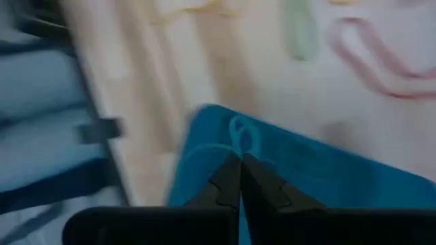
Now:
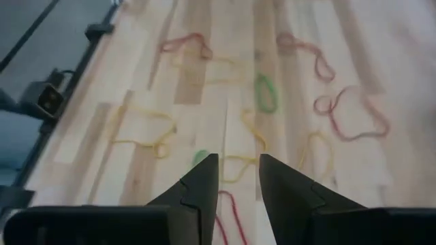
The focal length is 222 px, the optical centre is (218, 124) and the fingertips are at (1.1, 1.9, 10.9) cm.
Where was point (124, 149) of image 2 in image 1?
[180, 26]
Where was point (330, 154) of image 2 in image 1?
out of view
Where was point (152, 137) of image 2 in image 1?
out of view
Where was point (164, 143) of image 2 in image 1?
out of view
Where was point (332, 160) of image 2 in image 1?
out of view
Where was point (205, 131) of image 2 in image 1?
out of view
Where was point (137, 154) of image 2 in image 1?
[201, 25]
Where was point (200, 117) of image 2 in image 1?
out of view
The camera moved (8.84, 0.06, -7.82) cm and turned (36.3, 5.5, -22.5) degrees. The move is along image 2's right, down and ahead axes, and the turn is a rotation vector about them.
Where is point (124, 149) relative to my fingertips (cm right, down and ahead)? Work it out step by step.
In image 1: (180, 26)
Lens distortion: small
With the camera's turn undone = (180, 26) rotated by (-36.3, -5.5, 22.5) degrees = (173, 159)
Parallax in x = 173 − 124 = 49 px
Pixels from centre = 173 − 218 = -45 px
Depth = (focal length × move right − pixels from centre × move ahead) ÷ parallax = (222 × 8.84 − (-45) × (-7.82)) ÷ 49 = (1962.48 − 351.9) ÷ 49 = 1610.58 ÷ 49 = 32.9 cm
Right of the camera ≈ -14.1 cm
Down from the camera ≈ 3.8 cm
Offset = (right, down, depth) − fingertips = (-14.1, 3.8, 32.9) − (1.1, 1.9, 10.9) = (-15.2, 1.9, 22.0) cm
Between the fingers? no
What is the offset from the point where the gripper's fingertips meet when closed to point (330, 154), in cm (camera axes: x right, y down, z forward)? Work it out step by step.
In image 1: out of view, so can't triangulate
Depth by eye ≈ 30.6 cm
Right of the camera ≈ 15.5 cm
Down from the camera ≈ 4.3 cm
Offset = (right, down, depth) − fingertips = (15.5, 4.3, 30.6) − (1.1, 1.9, 10.9) = (14.4, 2.4, 19.7) cm
Between the fingers? no
